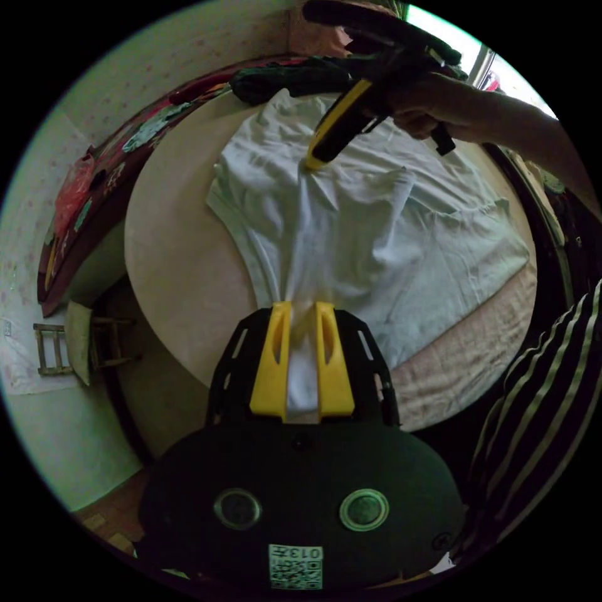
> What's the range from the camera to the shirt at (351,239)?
roughly 17.5 cm
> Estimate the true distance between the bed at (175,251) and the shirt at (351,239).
roughly 21.6 cm
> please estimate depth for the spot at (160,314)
roughly 17.8 cm
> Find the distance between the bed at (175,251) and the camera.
roughly 18.7 cm
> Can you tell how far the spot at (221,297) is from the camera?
roughly 17.8 cm
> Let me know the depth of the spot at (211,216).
roughly 19.1 cm
